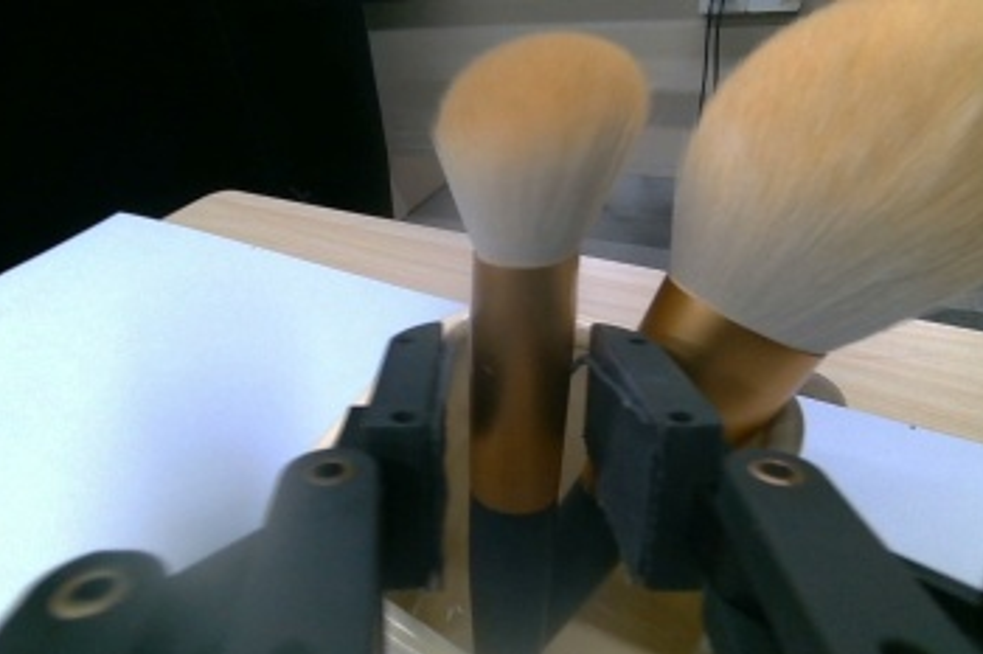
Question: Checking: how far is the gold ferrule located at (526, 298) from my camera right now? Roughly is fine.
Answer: 9 centimetres

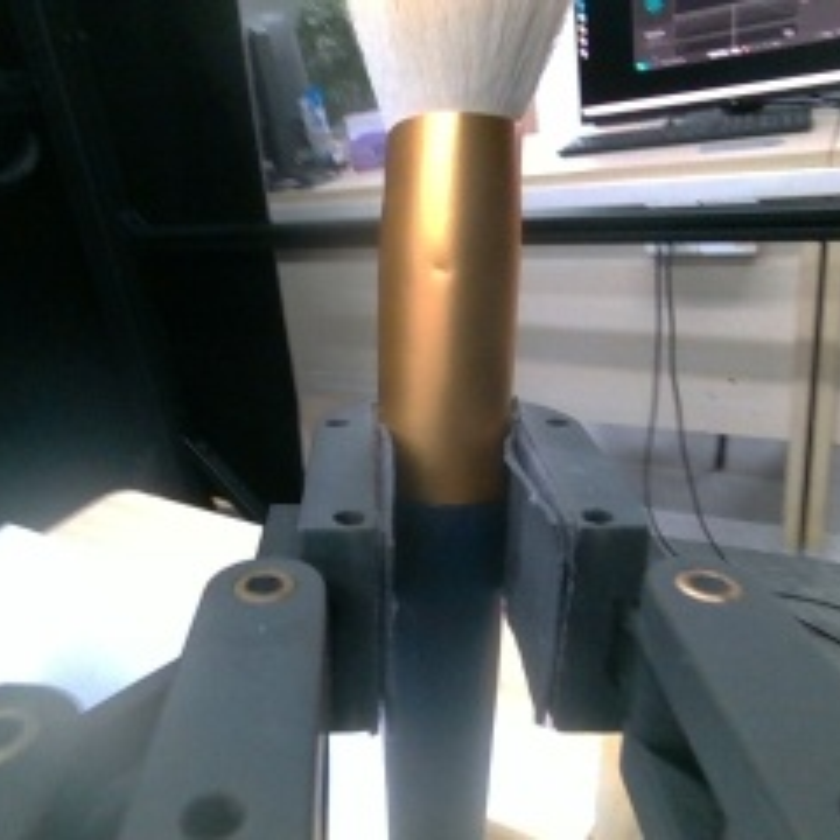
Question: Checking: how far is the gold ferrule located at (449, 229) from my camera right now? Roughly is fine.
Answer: 9 centimetres

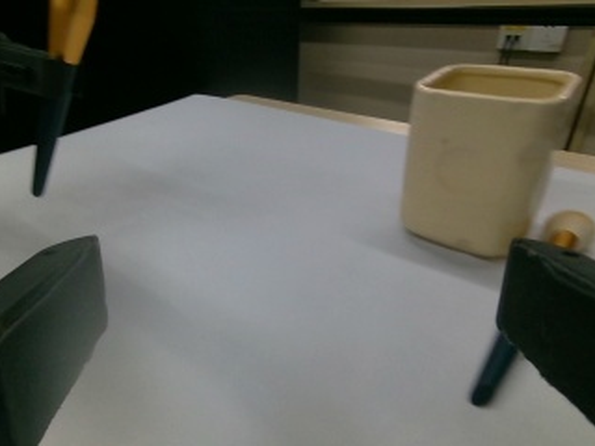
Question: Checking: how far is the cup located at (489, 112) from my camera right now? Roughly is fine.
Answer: 22 centimetres

